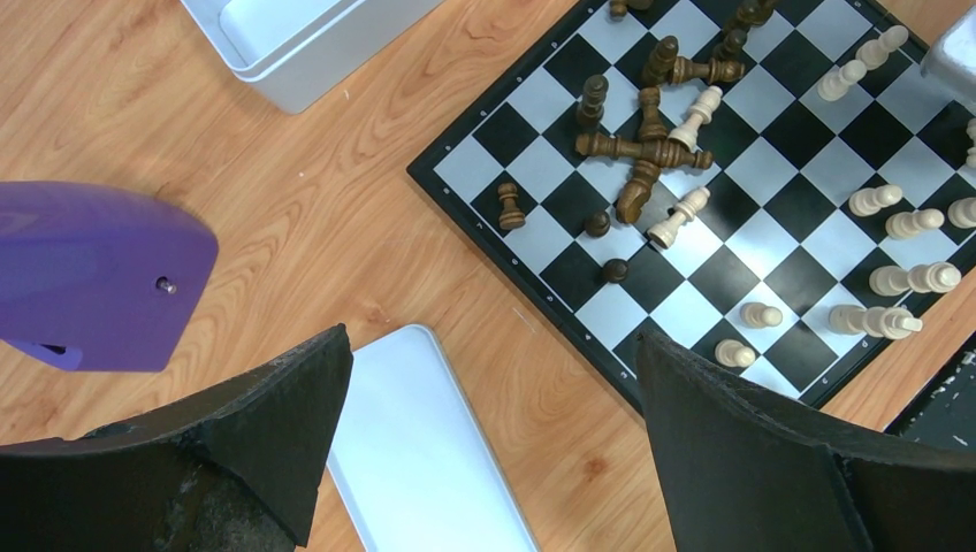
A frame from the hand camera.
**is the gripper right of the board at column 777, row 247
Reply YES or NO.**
NO

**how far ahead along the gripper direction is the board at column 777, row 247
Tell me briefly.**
That'd be 12.4 centimeters.

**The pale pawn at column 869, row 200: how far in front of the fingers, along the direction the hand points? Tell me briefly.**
I'd say 13.4 centimeters.

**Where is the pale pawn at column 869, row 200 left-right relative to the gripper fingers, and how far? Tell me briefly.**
Close to 21.5 centimeters to the right.

